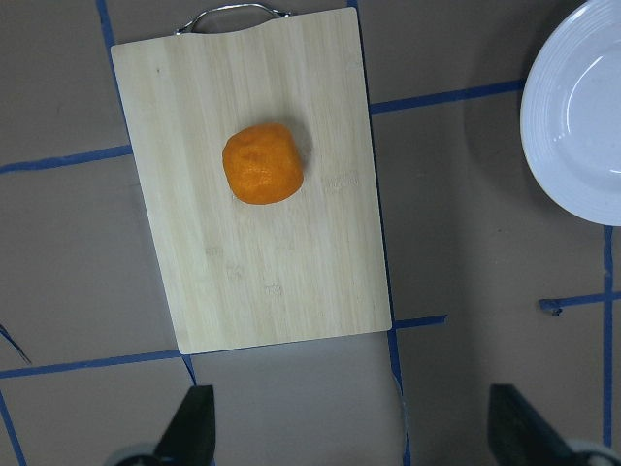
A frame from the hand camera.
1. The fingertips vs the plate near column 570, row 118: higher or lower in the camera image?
In the camera image, the fingertips appear lower than the plate near column 570, row 118.
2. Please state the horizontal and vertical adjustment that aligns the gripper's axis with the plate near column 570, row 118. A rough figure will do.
Shift 236 mm to the right and 138 mm up.
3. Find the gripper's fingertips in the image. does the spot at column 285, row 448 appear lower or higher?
The spot at column 285, row 448 is lower in the image.
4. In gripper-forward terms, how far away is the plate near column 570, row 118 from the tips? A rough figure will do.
Looks like 297 mm.
